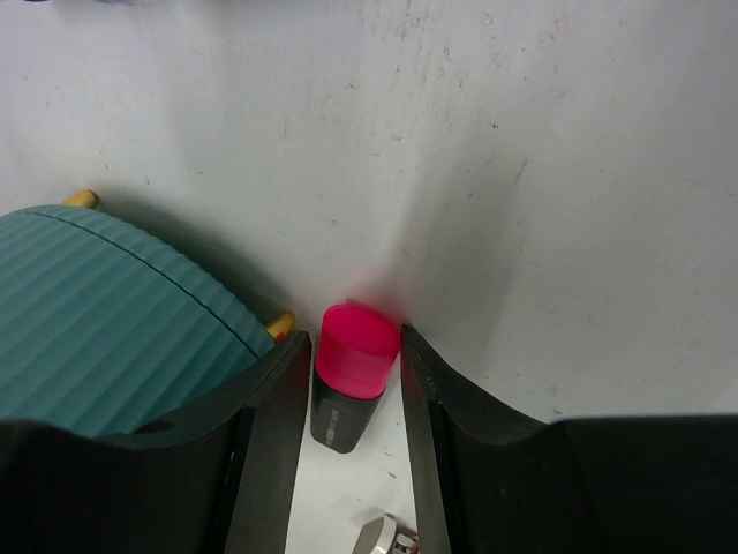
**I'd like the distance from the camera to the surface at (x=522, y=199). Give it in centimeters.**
9.9 centimeters

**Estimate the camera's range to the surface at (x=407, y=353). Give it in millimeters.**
120 millimeters

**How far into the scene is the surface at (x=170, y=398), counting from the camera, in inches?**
4.7 inches

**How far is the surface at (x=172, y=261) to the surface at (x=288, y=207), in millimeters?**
41 millimeters

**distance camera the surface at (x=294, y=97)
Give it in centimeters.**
10.5 centimeters

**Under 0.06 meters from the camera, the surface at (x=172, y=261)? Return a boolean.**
False

